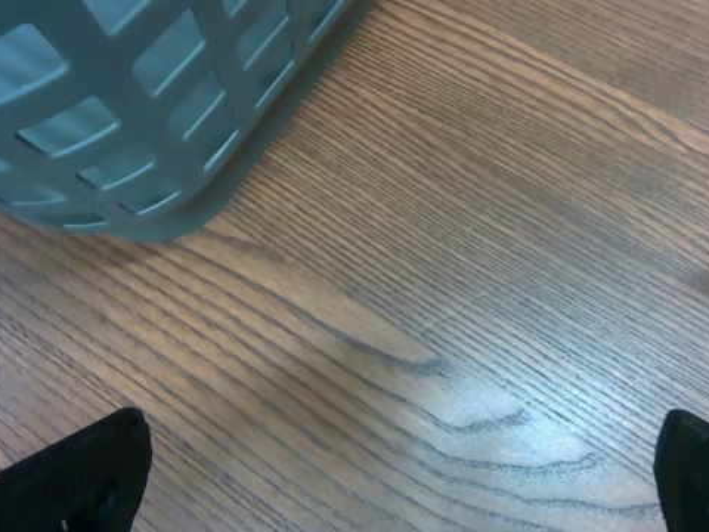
Input: the depth at the basket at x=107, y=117?
1: 0.126m
2: 0.027m
3: 0.270m
4: 0.059m
Output: 1
Input: quick one: wrist camera frame, up or down for the fingers to point at the basket
1: up
2: down
Output: 1
Input: What lateral correction lines the TCP up with the basket?
1: 0.076m to the left
2: 0.076m to the right
Output: 1
